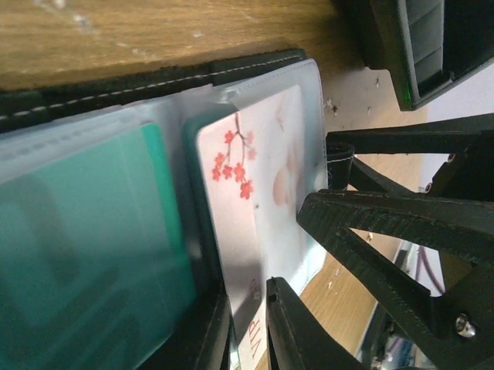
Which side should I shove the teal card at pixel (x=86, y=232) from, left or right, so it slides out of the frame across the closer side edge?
right
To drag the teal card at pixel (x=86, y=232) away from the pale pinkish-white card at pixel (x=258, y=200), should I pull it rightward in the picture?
no
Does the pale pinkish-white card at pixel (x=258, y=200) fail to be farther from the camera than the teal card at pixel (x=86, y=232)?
no
